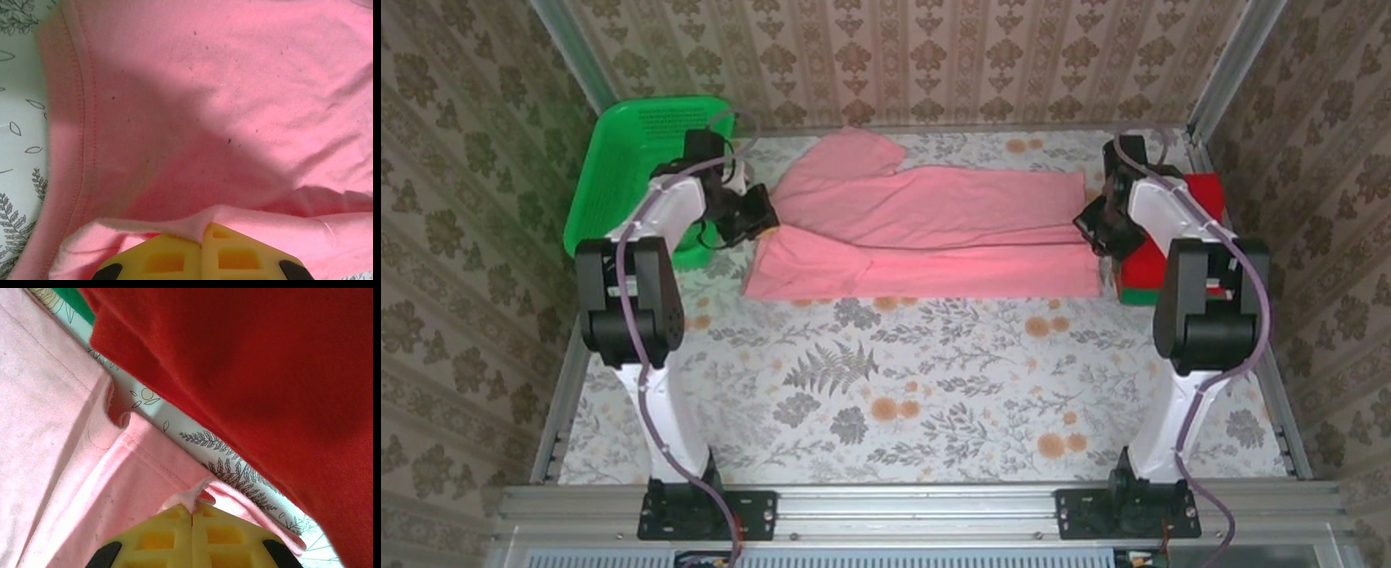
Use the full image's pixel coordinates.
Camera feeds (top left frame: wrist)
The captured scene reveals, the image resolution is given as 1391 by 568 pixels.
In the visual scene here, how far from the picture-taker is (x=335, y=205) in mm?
252

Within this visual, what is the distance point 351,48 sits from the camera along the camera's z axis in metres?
0.215

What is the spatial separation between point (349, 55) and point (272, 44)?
0.308 feet

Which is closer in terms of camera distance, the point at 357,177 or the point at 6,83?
the point at 6,83

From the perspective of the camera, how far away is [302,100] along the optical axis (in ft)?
0.657

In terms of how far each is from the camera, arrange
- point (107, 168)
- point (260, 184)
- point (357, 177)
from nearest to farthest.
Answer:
point (107, 168), point (260, 184), point (357, 177)

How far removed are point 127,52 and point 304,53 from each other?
136 millimetres

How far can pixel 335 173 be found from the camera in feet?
0.800

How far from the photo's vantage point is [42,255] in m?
0.131

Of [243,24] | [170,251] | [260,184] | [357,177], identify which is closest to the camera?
[170,251]

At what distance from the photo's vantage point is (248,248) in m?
0.071

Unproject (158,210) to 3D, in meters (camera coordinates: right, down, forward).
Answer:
(-0.017, 0.044, 0.158)

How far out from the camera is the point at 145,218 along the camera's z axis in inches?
6.07

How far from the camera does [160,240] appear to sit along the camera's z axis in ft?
0.252

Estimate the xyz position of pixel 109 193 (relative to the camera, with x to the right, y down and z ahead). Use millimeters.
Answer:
(-43, 30, 143)

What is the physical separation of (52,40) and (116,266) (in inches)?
4.04

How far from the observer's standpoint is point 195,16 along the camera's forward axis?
0.145 m

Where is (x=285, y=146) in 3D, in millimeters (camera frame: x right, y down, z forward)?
(81, 5, 202)

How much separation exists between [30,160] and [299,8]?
0.643 ft

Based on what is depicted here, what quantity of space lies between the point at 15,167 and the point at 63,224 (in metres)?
0.037

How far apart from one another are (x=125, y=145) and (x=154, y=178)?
1.06 inches

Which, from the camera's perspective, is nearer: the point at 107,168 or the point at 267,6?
the point at 107,168

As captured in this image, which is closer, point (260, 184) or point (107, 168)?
point (107, 168)
